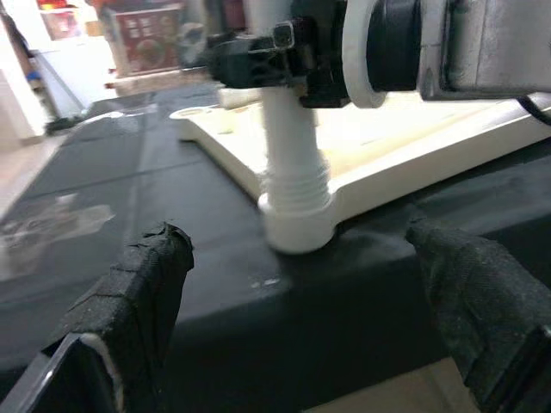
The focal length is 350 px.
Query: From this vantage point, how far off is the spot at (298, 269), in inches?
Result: 9.1 inches or so.
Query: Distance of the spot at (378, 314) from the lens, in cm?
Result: Approximately 22.2 centimetres.
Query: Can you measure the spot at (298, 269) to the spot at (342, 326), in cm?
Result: Looks like 4.5 centimetres.
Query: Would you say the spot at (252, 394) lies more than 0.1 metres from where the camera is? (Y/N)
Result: Y.
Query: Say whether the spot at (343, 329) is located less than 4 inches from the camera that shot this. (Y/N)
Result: N.
